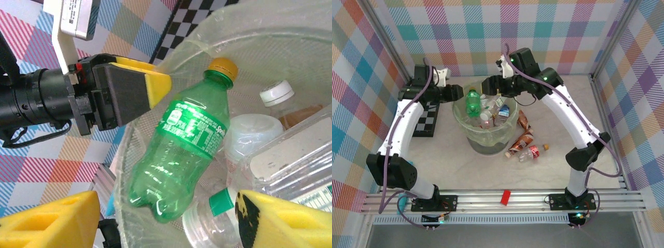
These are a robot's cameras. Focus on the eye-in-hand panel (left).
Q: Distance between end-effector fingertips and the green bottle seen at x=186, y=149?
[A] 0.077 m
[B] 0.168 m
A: A
